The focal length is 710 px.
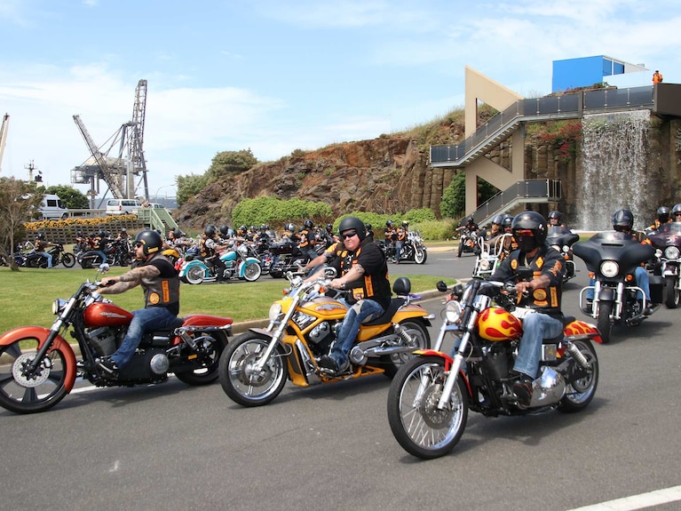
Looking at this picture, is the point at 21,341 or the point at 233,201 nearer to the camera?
the point at 21,341

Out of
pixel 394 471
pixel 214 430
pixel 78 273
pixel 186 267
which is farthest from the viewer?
pixel 78 273

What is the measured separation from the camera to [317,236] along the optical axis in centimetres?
2457

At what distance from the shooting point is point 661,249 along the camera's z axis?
12814 millimetres

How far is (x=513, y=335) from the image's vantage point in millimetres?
5433

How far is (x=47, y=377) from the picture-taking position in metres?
6.75

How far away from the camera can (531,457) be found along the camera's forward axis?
5136mm

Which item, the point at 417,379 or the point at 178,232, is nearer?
the point at 417,379

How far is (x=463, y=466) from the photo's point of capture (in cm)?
498

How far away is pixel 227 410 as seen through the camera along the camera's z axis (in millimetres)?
6682

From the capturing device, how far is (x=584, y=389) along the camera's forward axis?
20.5 feet

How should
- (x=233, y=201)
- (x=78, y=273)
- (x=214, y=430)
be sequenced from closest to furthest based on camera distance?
(x=214, y=430) < (x=78, y=273) < (x=233, y=201)

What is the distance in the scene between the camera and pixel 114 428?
6.21m

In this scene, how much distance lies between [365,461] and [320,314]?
214 centimetres

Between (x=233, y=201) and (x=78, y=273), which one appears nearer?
(x=78, y=273)

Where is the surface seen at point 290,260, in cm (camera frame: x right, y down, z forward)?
(-147, 16, 2111)

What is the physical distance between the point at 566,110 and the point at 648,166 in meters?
5.14

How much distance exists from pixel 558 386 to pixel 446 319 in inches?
44.1

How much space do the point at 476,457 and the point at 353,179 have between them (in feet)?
165

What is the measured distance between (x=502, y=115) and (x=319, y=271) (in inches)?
1327

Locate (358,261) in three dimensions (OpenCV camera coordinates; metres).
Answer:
(0.19, 0.06, 7.45)

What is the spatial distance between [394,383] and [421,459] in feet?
2.03

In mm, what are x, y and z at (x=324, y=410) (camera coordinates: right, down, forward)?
(-147, 1424, 6591)
